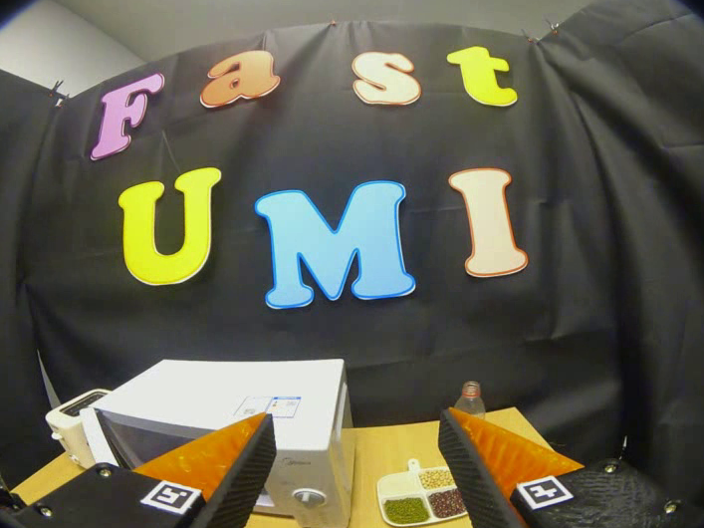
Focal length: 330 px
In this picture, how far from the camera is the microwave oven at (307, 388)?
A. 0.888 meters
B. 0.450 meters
B.
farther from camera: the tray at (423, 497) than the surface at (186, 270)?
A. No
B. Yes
A.
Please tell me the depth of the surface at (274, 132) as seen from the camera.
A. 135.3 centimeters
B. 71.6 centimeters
B.
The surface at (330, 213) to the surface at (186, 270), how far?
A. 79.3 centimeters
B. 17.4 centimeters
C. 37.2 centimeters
C.
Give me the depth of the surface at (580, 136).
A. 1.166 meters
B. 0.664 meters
B.
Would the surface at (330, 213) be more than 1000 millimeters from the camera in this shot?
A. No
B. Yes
A.
